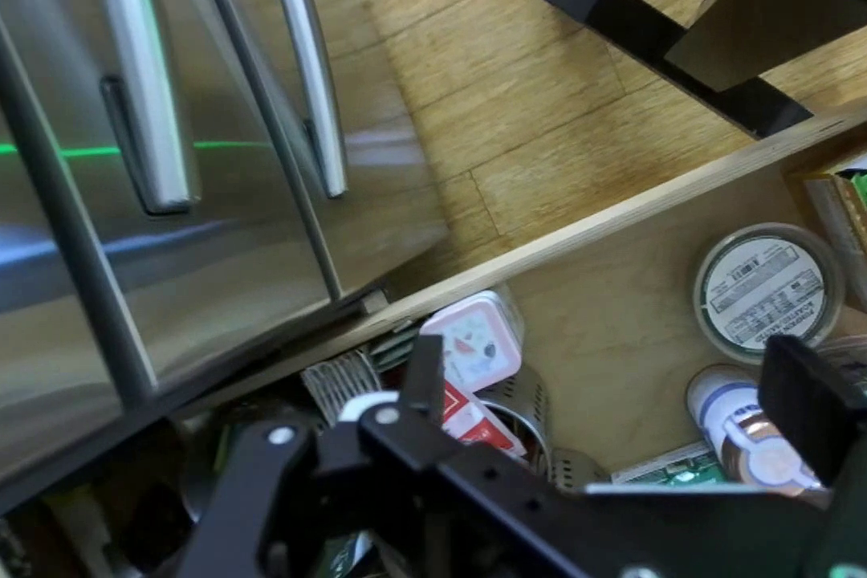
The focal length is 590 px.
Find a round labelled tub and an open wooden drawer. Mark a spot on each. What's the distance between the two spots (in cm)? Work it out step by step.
Round labelled tub: at (765, 294), depth ~ 48.8 cm
Open wooden drawer: at (612, 220), depth ~ 47.0 cm
Offset in the image plane ~ 14.3 cm
Depth offset = 48.8 - 47.0 = 1.8 cm
Distance = sqrt(offset in the image plane**2 + depth offset**2) = sqrt(14.3**2 + 1.8**2) = 14.4 cm
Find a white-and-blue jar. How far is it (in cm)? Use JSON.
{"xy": [753, 429], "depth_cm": 43.8}
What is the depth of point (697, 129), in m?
1.019
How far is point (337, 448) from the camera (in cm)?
11.3
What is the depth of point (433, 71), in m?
1.054
